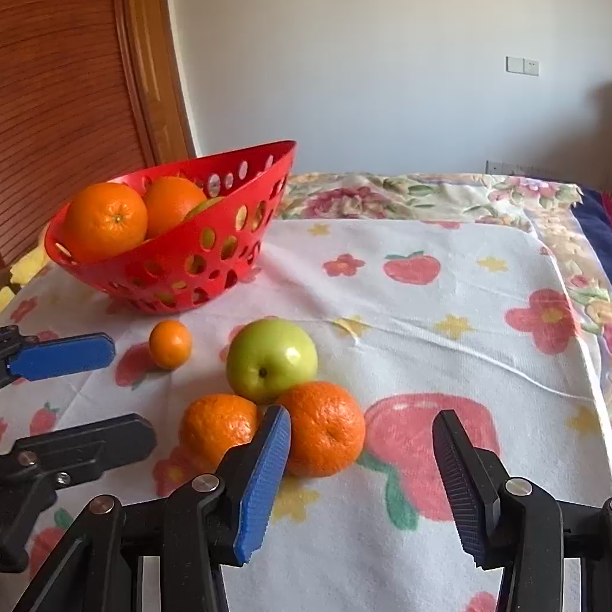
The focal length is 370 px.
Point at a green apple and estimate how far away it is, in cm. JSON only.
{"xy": [273, 357], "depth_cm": 17.5}
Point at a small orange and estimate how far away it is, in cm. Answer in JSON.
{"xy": [326, 413], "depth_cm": 15.3}
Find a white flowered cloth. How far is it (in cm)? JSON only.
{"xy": [362, 594], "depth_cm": 12.3}
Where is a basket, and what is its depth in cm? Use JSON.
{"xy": [188, 266], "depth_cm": 23.0}
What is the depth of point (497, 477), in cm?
8.1
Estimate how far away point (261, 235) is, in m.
0.276
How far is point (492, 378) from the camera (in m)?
0.206
